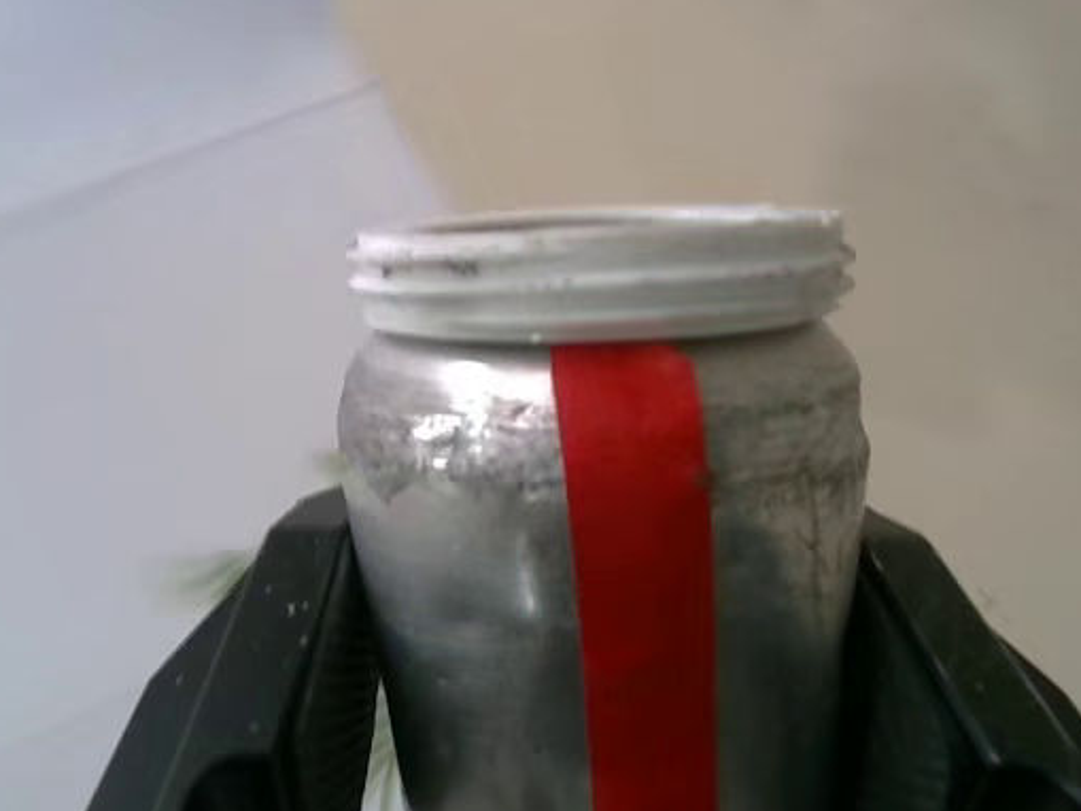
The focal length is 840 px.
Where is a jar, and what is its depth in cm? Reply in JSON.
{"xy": [606, 640], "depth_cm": 6.0}
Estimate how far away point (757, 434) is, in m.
0.059
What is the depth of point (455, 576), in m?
0.063
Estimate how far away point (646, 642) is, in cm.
6.0
